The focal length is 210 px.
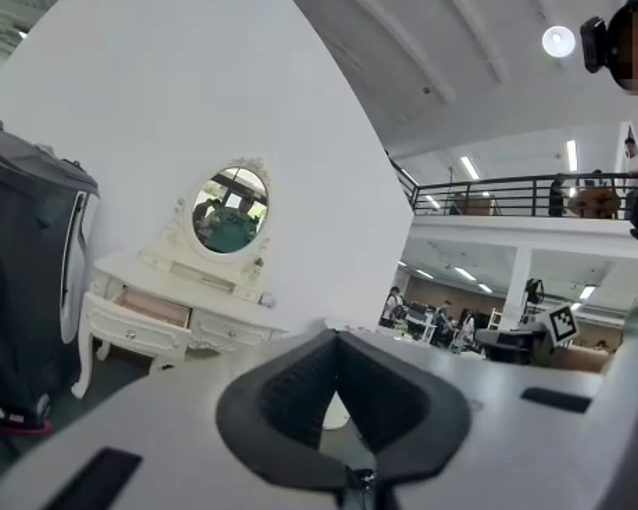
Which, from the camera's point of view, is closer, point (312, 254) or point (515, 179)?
point (312, 254)

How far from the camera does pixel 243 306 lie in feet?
3.774

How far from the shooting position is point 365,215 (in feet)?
5.984

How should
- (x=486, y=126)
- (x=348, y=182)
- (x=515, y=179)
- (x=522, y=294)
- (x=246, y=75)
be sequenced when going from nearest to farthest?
(x=246, y=75) < (x=348, y=182) < (x=522, y=294) < (x=515, y=179) < (x=486, y=126)

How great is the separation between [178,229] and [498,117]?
5.897m

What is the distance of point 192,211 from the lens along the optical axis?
115.4 cm

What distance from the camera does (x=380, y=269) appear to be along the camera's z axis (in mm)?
2042

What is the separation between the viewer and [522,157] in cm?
328.7

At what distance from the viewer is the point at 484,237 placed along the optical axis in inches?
110.47

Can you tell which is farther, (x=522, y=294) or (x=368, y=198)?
(x=522, y=294)

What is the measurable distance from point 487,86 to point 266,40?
4871mm

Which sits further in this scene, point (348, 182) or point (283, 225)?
point (348, 182)

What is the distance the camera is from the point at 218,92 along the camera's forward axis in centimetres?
106.7

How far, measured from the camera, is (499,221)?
257.8 centimetres

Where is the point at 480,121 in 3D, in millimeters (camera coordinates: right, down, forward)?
(3683, -2979, 3376)

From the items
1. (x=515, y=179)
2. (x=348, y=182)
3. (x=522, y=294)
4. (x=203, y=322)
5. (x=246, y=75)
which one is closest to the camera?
(x=203, y=322)

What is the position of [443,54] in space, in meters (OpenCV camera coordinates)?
(2.629, -4.237, 2.807)

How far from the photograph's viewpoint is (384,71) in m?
3.668

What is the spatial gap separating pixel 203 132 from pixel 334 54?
5.063 metres

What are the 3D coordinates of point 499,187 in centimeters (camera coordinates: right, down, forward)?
(337.7, -117.7, 296.9)

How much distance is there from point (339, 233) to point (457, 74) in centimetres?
489.2

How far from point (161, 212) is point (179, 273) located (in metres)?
0.377

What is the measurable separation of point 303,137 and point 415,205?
13.200 feet
